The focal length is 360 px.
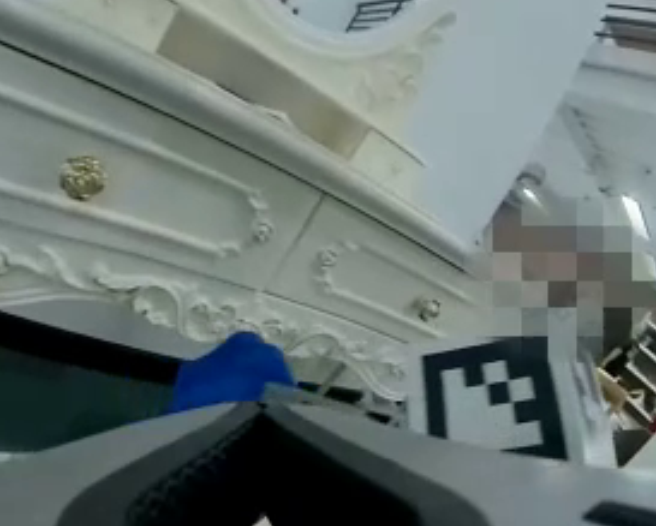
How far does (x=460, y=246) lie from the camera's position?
0.417 metres

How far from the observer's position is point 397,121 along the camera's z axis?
76.3cm

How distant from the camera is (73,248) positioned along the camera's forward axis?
0.787 ft

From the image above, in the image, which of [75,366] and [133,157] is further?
[75,366]

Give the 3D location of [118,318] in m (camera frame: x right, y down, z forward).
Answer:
(-0.488, 0.140, 0.769)

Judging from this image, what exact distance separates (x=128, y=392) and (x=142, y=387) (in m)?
0.045

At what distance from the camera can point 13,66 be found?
148 millimetres

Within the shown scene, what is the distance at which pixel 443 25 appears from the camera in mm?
693

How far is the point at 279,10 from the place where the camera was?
538 millimetres

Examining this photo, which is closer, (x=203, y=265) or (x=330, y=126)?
(x=203, y=265)

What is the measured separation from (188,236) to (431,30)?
2.322 ft

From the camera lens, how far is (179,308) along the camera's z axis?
319mm

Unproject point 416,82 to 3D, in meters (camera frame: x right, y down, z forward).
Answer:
(0.203, -0.385, 0.737)

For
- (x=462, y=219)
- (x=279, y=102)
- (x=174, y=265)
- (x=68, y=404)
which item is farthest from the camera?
(x=462, y=219)

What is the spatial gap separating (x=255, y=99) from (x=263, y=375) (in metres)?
0.475

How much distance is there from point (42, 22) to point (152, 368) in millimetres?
901

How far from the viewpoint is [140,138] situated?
0.221 m

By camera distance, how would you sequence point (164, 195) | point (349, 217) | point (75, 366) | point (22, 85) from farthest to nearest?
point (75, 366) → point (349, 217) → point (164, 195) → point (22, 85)

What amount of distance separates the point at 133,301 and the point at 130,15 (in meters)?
0.374

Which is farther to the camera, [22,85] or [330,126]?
[330,126]

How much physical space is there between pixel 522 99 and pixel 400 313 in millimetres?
851

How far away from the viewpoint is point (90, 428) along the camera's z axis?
2.226ft

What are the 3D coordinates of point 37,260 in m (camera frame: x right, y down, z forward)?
(-0.221, 0.002, 0.226)
